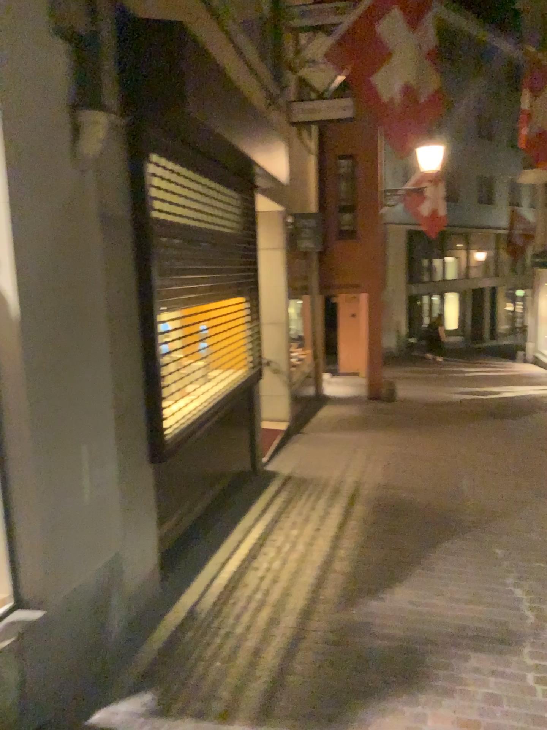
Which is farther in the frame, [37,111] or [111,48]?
[111,48]

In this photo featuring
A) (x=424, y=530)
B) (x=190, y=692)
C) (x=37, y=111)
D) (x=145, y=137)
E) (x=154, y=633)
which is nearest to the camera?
(x=37, y=111)

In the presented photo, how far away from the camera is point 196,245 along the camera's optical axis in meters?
4.20

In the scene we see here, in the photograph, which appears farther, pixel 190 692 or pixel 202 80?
pixel 202 80

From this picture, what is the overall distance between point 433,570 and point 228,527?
153 centimetres

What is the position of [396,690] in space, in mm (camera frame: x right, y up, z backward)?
(541, -1455, -2660)

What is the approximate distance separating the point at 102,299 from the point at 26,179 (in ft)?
2.47

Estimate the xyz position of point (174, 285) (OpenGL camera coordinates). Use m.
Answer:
(-0.61, 0.45, -3.79)

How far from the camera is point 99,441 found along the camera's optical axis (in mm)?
2871

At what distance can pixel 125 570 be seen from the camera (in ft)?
10.4

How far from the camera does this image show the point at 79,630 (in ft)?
8.85

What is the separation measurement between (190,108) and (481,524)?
3.68 metres

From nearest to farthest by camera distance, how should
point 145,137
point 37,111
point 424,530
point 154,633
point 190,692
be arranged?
point 37,111 → point 190,692 → point 154,633 → point 145,137 → point 424,530

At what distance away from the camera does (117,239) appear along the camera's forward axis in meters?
3.11

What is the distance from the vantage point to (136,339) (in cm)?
330

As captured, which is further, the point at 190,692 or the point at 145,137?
the point at 145,137

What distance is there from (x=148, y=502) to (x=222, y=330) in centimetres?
169

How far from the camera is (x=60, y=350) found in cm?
254

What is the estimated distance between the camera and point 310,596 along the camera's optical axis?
3.53m

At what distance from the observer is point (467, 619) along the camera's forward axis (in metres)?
3.30

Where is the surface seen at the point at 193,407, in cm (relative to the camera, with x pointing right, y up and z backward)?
(-54, -35, -420)

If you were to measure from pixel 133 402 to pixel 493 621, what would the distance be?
227 centimetres

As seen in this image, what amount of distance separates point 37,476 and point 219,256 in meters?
2.64
